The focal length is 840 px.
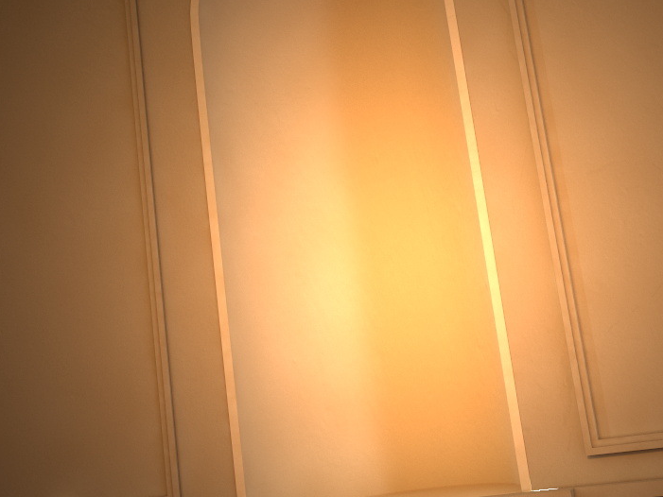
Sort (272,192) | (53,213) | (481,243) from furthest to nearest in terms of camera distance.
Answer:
(272,192) > (53,213) > (481,243)

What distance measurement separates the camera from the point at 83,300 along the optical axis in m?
2.98

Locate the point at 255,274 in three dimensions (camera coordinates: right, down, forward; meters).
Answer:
(-0.27, 0.10, 3.11)

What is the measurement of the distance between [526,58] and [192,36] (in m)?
1.22

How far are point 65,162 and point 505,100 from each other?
156 centimetres

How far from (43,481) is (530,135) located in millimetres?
1950

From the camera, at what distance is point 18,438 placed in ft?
9.48

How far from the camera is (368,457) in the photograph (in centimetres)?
312

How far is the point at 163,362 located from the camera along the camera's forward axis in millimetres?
2888

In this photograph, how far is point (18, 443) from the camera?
288 cm

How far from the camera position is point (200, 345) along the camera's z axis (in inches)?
114

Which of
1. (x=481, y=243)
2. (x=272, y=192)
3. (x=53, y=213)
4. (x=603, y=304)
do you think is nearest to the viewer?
(x=603, y=304)

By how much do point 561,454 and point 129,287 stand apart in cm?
155

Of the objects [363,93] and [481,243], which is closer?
[481,243]

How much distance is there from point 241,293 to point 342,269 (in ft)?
1.46

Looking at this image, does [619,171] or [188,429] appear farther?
[188,429]

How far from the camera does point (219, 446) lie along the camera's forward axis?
2.82m

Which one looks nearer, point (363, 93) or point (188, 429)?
point (188, 429)

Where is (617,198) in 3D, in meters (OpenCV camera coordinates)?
(0.85, -0.15, 2.44)

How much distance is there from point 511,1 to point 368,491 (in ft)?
5.93

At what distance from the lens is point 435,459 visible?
3.06 meters

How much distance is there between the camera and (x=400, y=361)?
10.4ft

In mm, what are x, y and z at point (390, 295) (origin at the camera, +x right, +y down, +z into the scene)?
(226, 181, 3225)
